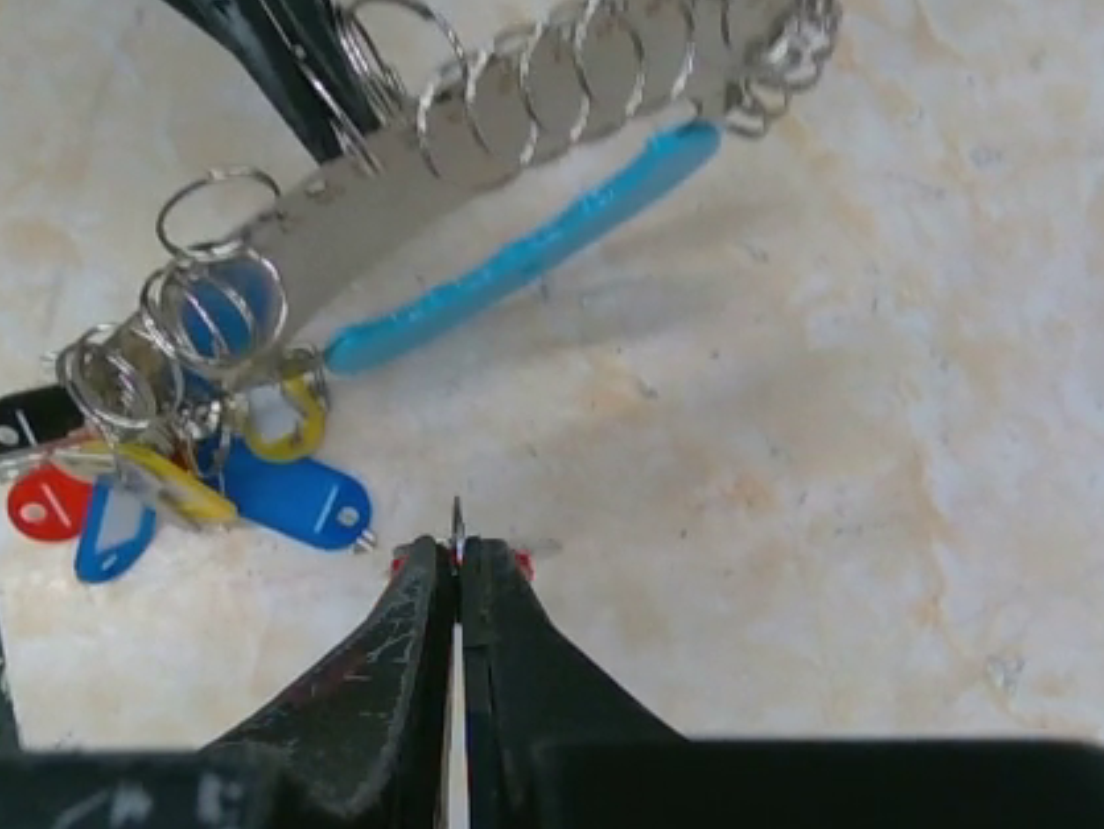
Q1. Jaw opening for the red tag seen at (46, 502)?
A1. 2.0 cm

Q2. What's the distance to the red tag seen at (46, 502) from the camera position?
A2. 27.4 cm

